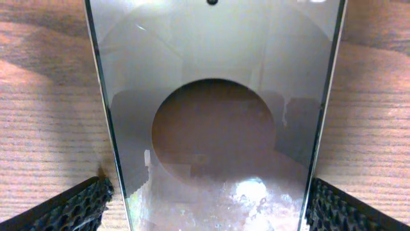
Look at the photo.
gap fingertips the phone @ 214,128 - 0.035 m.
